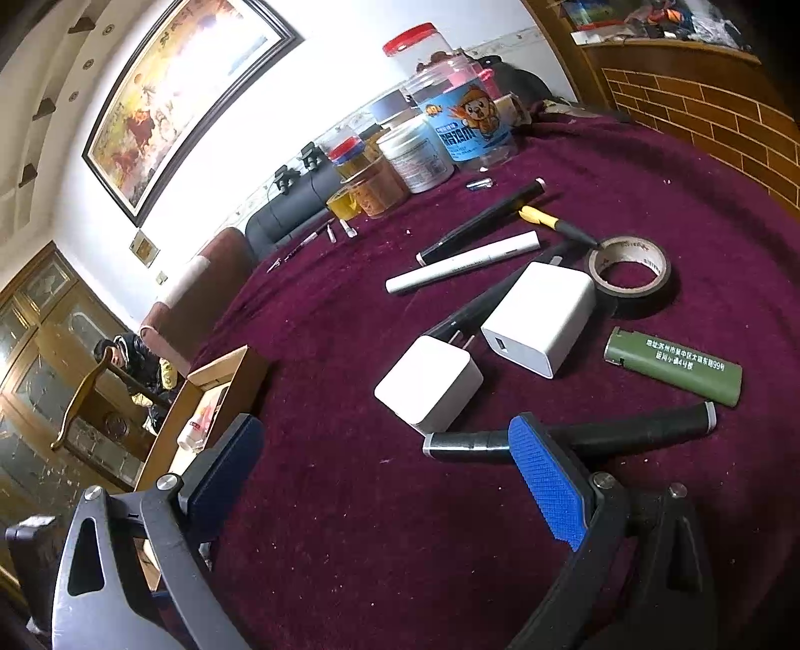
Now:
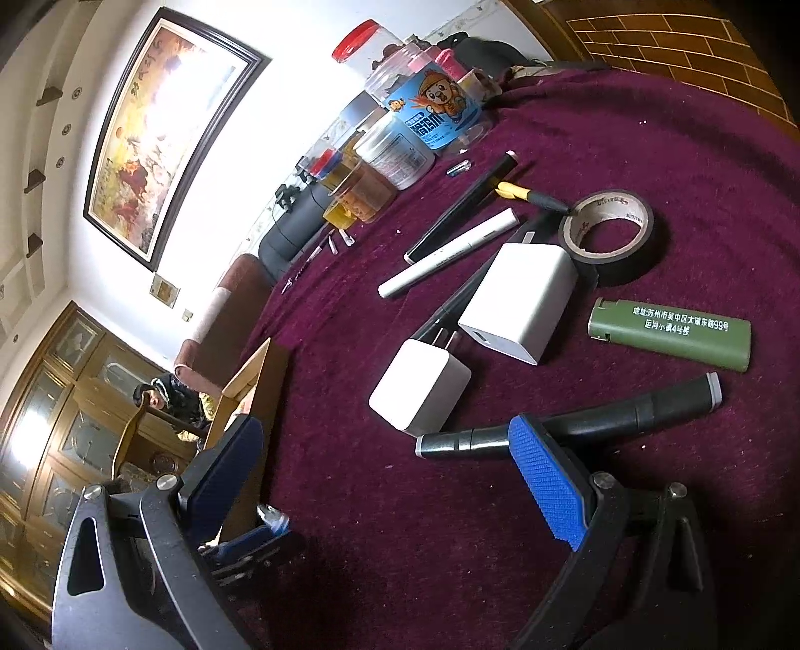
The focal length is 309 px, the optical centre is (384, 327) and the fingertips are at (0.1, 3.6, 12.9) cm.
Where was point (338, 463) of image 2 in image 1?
[326, 450]
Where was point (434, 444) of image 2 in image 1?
[446, 443]
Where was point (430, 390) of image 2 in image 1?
[447, 388]
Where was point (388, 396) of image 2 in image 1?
[397, 389]
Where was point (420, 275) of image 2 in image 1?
[433, 276]
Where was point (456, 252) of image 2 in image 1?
[475, 261]
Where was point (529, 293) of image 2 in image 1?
[556, 310]
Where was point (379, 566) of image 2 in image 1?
[369, 562]
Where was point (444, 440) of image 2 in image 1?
[457, 440]
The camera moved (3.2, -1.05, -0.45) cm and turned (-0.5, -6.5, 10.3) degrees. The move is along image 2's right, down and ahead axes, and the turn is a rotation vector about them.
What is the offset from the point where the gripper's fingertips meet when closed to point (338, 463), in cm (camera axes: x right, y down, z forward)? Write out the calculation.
Match in image 1: (326, 450)
Lens distortion: small
Corrected for the turn = (326, 450) rotated by (0.5, 6.5, -10.3) degrees = (384, 451)
Shift in x = 384 - 338 = 46 px
Pixels from centre = 384 - 384 = 0 px
Depth = (focal length × move right - pixels from centre × move ahead) / shift = (309 × 3.2 - 0 × (-0.45)) / 46 = (988.8 - 0) / 46 = 988.8 / 46 = 21.5 cm
Right of the camera ≈ -3.5 cm
Down from the camera ≈ 10.2 cm
Offset = (right, down, depth) - fingertips = (-3.5, 10.2, 21.5) - (0.1, 3.6, 12.9) = (-3.6, 6.6, 8.6) cm
Between the fingers? no
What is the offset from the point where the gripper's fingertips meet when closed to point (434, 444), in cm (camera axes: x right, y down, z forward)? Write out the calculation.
Match in image 1: (446, 443)
Lens distortion: small
Corrected for the turn = (446, 443) rotated by (0.5, 6.5, -10.3) degrees = (503, 427)
Shift in x = 503 - 434 = 69 px
Pixels from centre = 503 - 384 = 119 px
Depth = (focal length × move right - pixels from centre × move ahead) / shift = (309 × 3.2 - 119 × (-0.45)) / 69 = (988.8 - (-53.55)) / 69 = 1042.35 / 69 = 15.1 cm
Right of the camera ≈ 2.6 cm
Down from the camera ≈ 6.1 cm
Offset = (right, down, depth) - fingertips = (2.6, 6.1, 15.1) - (0.1, 3.6, 12.9) = (2.5, 2.5, 2.2) cm
Between the fingers? no
